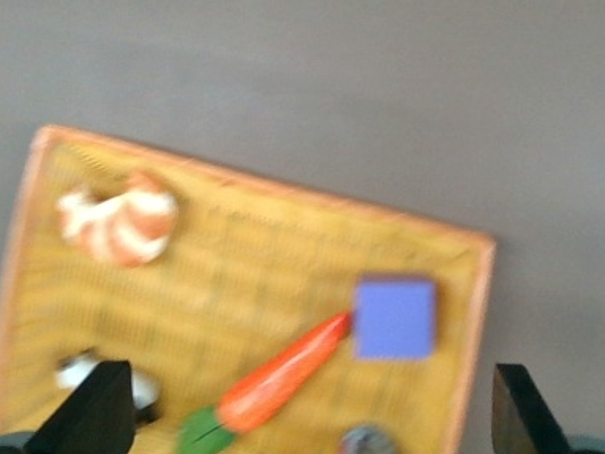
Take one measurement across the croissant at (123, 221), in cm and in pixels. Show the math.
True size ≈ 10.3 cm
Edge pixels: (64, 238), (175, 207)
Size in the image = √((175 − 64)² + (238 − 207)²) = 115 px
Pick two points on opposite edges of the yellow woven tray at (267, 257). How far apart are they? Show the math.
True size ≈ 40.2 cm
Edge pixels: (1, 288), (465, 407)
Size in the image = √((465 − 1)² + (407 − 288)²) = 479 px
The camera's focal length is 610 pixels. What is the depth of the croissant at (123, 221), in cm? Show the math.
Depth = focal length × true size ÷ size in the image = 610 × 10.3 ÷ 115 = 54.6 cm
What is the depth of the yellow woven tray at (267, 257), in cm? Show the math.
Depth = focal length × true size ÷ size in the image = 610 × 40.2 ÷ 479 = 51.2 cm
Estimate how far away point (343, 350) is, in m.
0.554
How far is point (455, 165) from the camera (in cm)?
55.8
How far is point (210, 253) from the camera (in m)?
0.567
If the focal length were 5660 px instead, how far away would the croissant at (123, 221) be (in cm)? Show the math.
Depth = focal length × true size ÷ size in the image = 5660 × 10.3 ÷ 115 = 506.9 cm
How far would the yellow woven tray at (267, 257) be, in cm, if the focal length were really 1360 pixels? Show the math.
Depth = focal length × true size ÷ size in the image = 1360 × 40.2 ÷ 479 = 114.1 cm
